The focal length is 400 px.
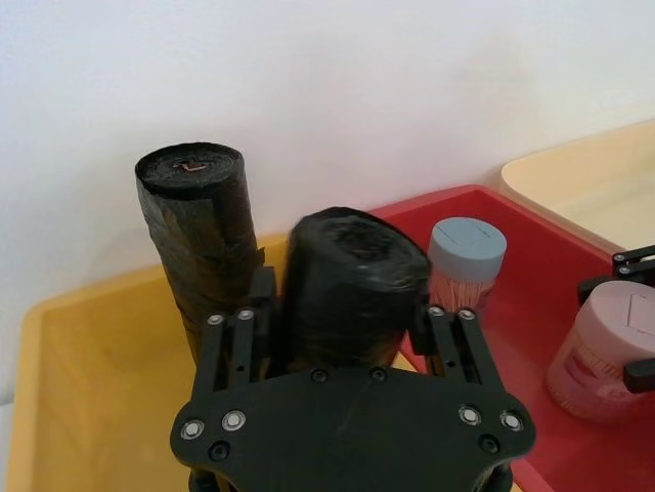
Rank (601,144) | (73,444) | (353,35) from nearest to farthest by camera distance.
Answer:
(73,444) → (353,35) → (601,144)

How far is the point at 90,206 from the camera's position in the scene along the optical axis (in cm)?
21.7

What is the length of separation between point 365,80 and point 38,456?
276 millimetres

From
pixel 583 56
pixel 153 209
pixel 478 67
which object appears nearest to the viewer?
pixel 153 209

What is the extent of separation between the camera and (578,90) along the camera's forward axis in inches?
16.53

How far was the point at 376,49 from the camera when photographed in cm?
26.9

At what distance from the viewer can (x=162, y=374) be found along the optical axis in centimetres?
27.6

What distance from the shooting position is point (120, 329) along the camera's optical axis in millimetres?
261

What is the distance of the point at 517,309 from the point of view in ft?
1.126

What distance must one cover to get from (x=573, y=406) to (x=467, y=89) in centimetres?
24.8

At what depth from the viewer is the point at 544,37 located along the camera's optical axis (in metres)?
0.354

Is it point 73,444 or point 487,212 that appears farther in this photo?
point 487,212

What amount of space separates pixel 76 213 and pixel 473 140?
0.317 meters

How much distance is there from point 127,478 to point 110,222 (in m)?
0.143

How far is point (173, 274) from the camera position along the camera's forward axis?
190 millimetres

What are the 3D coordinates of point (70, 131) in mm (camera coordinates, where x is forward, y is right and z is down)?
(197, -127, -57)

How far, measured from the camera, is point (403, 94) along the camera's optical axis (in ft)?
0.981

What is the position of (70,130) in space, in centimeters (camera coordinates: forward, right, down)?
(19.6, -12.6, -5.7)

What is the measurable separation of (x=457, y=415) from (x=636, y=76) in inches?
21.40

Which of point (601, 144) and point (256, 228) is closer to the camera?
point (256, 228)

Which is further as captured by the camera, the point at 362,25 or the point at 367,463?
the point at 362,25

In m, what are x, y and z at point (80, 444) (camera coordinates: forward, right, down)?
(0.226, -0.140, 0.112)
